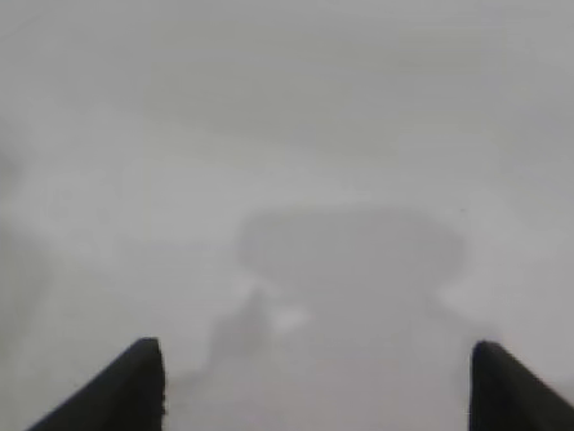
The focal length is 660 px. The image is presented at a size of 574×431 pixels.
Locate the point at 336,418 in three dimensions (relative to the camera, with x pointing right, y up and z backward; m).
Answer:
(0.020, -0.083, -0.268)

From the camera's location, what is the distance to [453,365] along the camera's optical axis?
0.877 ft

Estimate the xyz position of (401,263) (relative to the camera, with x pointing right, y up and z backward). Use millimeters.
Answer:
(49, -20, -277)

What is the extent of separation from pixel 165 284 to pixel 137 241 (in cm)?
2.3

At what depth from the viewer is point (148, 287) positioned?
0.286 meters

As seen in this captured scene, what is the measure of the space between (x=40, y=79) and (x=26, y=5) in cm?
3.7

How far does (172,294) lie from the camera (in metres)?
0.285

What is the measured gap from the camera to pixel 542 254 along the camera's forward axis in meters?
0.272

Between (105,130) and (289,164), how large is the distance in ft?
0.277

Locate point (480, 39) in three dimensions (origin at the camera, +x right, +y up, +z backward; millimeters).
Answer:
(86, 78, -292)

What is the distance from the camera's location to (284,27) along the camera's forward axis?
0.990ft

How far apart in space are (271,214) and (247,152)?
0.099 ft

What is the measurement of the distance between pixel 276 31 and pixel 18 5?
121 mm

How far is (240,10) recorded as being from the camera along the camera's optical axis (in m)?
0.305

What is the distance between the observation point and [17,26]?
0.314 m

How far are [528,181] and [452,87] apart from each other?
0.173ft

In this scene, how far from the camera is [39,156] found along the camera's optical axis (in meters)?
0.302

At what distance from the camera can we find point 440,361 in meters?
0.268
